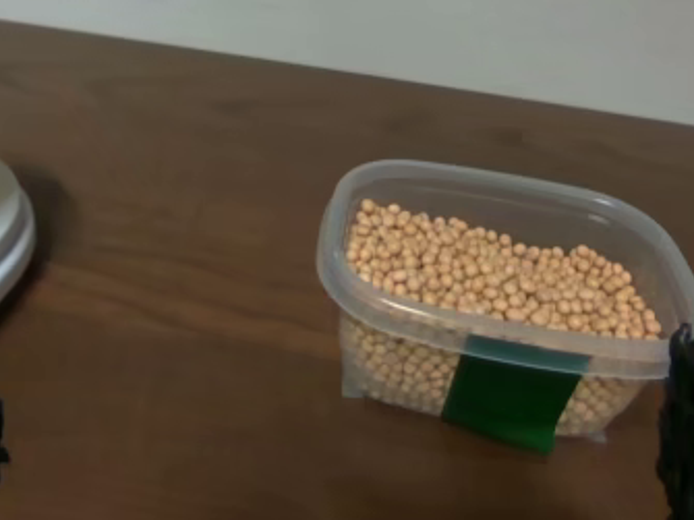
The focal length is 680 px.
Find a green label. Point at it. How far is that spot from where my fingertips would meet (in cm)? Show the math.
Where the fingertips would meet: pixel (315, 417), depth ~ 9.5 cm
Green label: pixel (510, 398), depth ~ 26.5 cm
Forward = object depth - fingertip depth = 26.5 - 9.5 = 17.0 cm
Right of the fingertips ~ 7.7 cm
Down from the fingertips ~ 5.5 cm
Straight-line distance = sqrt(forward**2 + right**2 + down**2) = sqrt(17.0**2 + 7.7**2 + 5.5**2) = 19.5 cm
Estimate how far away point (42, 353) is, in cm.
30.6
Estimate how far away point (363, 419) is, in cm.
28.9
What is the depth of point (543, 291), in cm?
27.0
